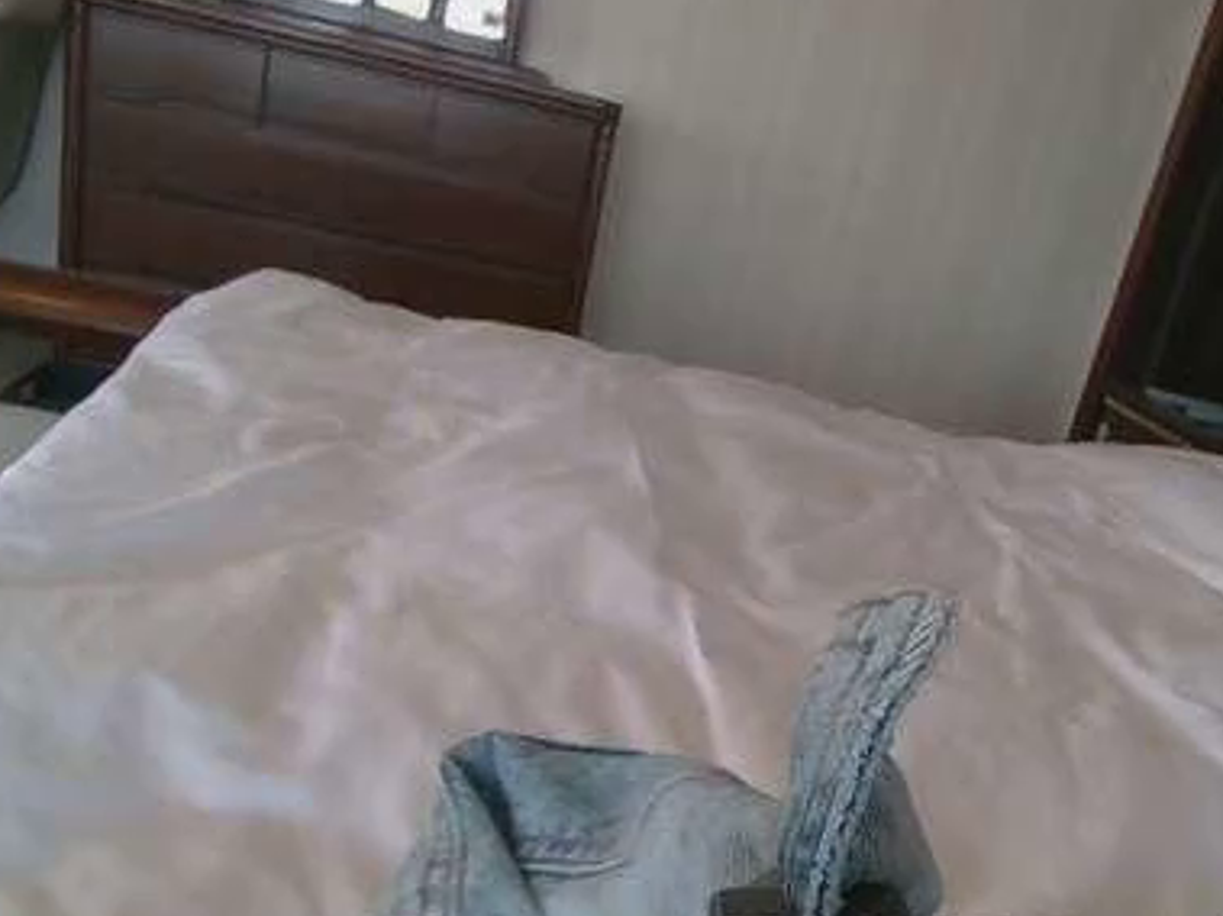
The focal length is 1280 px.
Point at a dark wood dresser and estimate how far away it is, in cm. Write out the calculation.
Location: (243, 140)
Edges: (64, 125), (602, 194)
Apparent span = √((602 − 64)² + (194 − 125)²) = 542 px
Actual span ≈ 114.2 cm
Depth = focal length × actual span / apparent span = 1280 × 114.2 / 542 = 269.7 cm
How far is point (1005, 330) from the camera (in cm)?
374.0
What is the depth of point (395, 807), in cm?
57.3
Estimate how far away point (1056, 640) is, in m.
1.000
